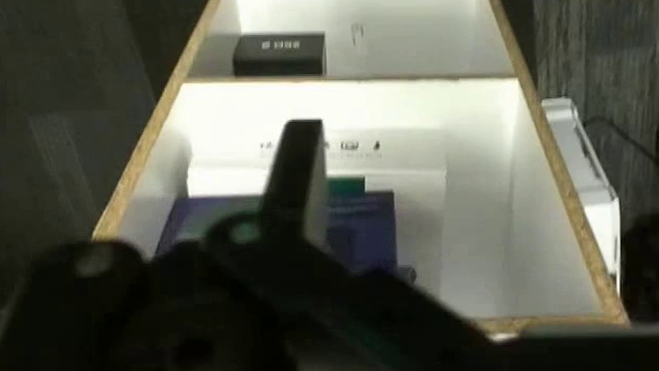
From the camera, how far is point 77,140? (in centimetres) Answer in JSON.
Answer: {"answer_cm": 175.1}
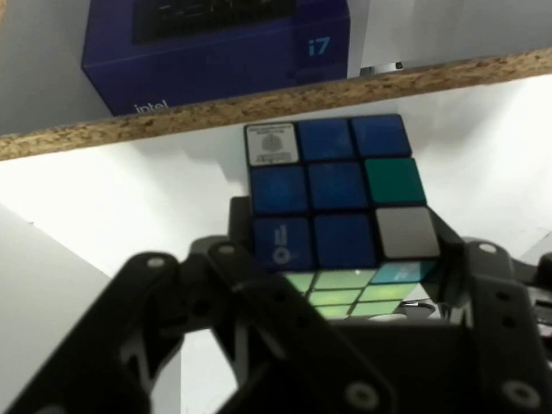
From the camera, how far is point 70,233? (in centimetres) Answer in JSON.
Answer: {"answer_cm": 21.5}
